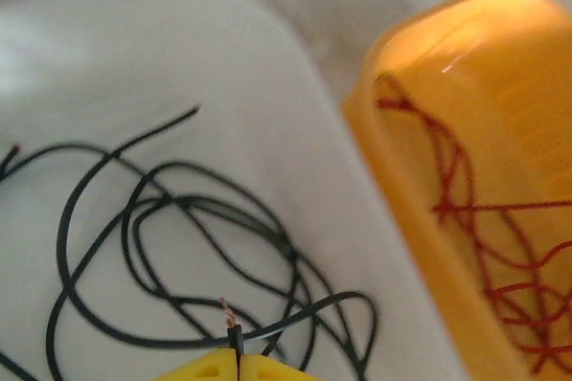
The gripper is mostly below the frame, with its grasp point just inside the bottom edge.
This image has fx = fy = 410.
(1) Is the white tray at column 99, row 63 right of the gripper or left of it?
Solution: Easy: left.
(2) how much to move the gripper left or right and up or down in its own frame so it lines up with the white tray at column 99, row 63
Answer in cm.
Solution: It's 6.0 cm left and 5.7 cm up in the gripper's frame.
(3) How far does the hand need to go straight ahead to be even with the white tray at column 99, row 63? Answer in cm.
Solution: Something like 12.0 cm.
